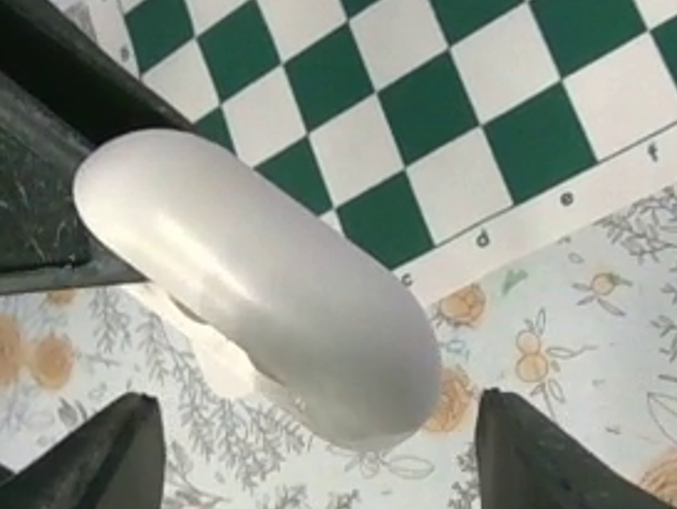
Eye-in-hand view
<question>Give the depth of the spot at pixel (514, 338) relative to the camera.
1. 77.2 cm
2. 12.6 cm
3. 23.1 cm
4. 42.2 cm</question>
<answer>4. 42.2 cm</answer>
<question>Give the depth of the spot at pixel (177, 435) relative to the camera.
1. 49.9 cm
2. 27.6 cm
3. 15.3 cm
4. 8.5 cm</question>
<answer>1. 49.9 cm</answer>
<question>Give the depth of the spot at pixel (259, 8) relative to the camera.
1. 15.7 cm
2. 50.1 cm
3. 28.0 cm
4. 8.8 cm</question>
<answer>2. 50.1 cm</answer>
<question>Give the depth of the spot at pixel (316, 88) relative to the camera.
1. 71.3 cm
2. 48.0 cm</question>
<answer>2. 48.0 cm</answer>
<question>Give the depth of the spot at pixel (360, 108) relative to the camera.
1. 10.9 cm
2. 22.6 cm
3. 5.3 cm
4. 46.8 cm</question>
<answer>4. 46.8 cm</answer>
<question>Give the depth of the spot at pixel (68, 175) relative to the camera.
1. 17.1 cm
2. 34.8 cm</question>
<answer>1. 17.1 cm</answer>
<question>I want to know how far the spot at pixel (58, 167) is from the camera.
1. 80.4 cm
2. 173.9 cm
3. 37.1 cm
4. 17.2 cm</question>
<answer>4. 17.2 cm</answer>
